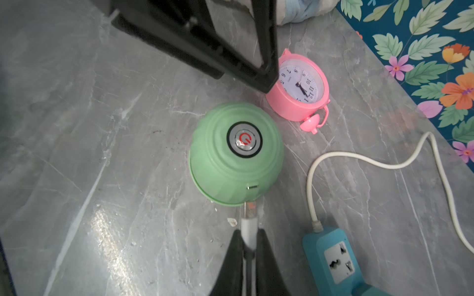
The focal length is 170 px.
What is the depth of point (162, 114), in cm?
23.4
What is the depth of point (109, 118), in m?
0.214
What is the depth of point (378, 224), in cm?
26.9
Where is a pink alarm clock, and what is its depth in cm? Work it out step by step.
Position in the image: (298, 95)
Edges: (288, 119), (314, 63)
Size in the image = sqrt((314 - 288)**2 + (119 - 63)**2) = 62 px
Real size ~ 10.7 cm
Distance = focal length * real size / size in the image = 170 * 10.7 / 62 = 29.3 cm
